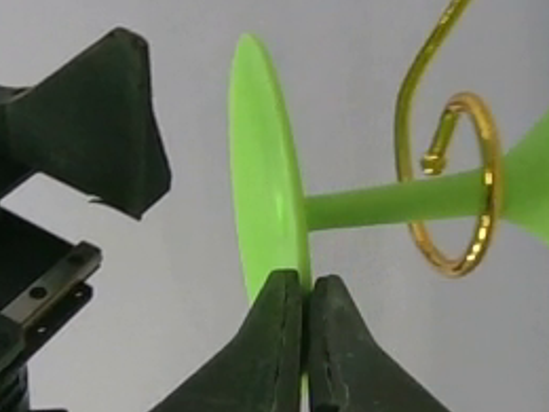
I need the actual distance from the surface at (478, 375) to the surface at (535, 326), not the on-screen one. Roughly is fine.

Approximately 7 centimeters

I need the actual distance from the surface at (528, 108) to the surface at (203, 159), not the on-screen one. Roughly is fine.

Approximately 31 centimeters

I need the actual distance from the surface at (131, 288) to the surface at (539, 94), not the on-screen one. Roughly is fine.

Approximately 42 centimeters

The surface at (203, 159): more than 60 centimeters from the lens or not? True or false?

True

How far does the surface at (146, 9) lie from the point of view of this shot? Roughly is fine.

Approximately 73 centimeters

